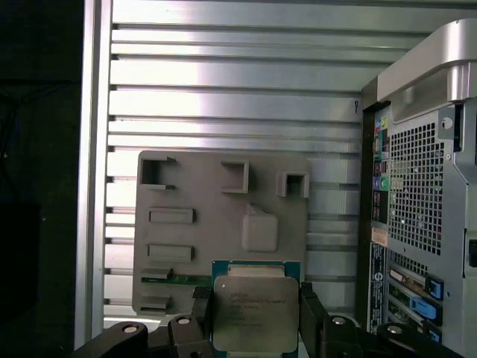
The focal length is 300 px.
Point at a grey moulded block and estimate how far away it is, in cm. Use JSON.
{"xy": [261, 225], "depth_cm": 23.4}
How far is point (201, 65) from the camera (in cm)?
38.2
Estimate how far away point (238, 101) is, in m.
0.38
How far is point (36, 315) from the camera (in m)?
1.23
